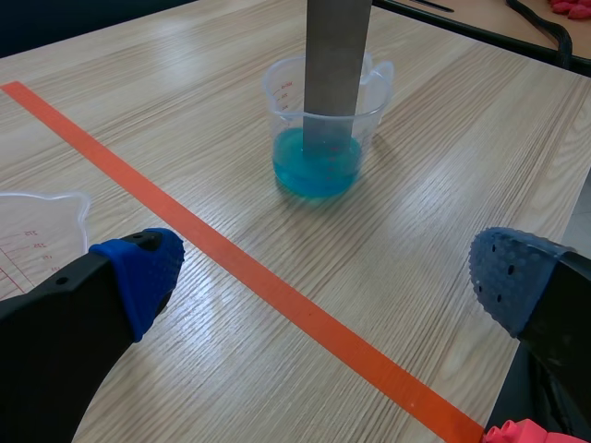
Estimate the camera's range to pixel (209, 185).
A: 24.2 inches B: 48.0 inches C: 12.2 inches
C
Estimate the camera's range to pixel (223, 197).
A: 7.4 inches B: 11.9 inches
B
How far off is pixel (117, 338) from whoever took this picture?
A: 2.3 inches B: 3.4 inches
B
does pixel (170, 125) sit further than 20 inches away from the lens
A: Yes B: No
B
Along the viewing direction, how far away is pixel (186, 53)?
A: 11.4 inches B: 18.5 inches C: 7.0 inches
B
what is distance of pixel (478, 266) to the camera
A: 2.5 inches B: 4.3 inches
B
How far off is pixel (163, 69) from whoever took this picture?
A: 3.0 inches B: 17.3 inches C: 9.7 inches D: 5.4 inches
B
